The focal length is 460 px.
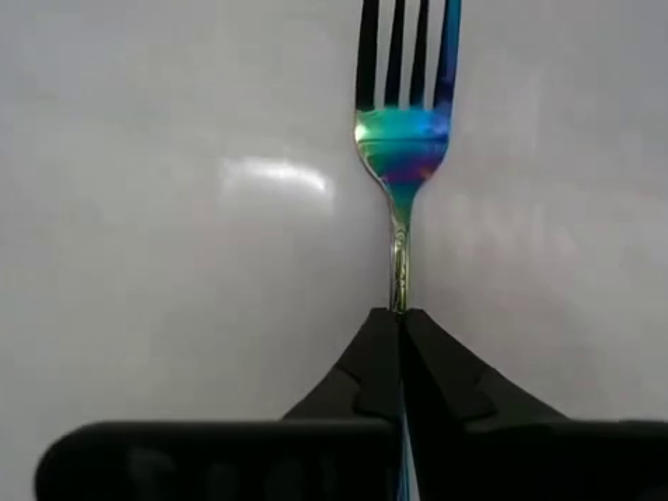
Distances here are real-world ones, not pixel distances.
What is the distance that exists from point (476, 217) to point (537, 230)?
15 mm

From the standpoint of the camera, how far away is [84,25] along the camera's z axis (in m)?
0.111

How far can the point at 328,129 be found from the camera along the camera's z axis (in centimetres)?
11.1

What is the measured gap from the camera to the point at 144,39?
0.365 ft

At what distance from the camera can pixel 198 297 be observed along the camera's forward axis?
0.111m

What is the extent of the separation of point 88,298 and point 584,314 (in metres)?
0.121

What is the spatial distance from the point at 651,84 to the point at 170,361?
0.137 m

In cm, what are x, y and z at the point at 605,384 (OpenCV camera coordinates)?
(6.8, 3.3, 10.9)

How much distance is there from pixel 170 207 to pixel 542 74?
97mm

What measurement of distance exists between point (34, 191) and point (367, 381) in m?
0.094

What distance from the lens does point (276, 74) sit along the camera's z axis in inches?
4.36

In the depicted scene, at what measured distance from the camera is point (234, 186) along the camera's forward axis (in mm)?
111

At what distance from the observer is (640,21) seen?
0.109 meters

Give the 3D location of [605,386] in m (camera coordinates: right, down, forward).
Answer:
(0.068, 0.034, 0.109)

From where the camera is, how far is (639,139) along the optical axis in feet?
0.357

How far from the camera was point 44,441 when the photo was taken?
0.111 meters

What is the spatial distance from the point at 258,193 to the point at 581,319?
86mm

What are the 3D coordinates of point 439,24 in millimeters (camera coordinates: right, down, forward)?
(26, -56, 110)
